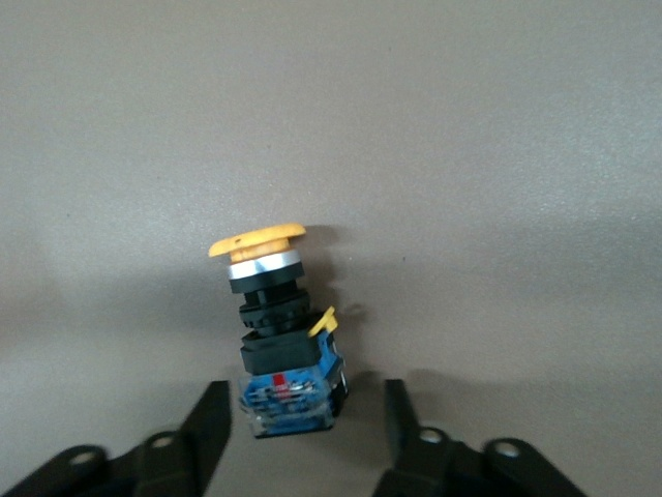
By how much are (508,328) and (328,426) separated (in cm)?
8.0

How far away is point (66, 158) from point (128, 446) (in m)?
0.15

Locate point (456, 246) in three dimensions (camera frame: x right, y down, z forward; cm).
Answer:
(5.0, -0.1, 16.2)

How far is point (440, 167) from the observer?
162 mm

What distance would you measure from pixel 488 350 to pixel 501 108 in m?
0.10

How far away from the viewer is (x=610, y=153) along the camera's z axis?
0.15 meters

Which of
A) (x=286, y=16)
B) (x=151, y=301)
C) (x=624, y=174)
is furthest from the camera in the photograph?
(x=151, y=301)

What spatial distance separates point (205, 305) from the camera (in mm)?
191

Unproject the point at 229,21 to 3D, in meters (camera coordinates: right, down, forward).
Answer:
(-0.048, -0.106, 0.183)

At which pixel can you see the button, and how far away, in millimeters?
[274, 331], 150 millimeters

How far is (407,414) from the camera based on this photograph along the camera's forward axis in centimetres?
12.7

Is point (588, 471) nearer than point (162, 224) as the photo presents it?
Yes

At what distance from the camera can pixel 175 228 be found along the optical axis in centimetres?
19.3

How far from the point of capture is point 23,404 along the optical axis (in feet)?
0.73

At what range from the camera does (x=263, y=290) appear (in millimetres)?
151

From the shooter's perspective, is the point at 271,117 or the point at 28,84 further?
the point at 28,84

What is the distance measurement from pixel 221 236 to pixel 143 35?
0.352ft

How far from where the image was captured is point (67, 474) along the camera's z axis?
0.10 m
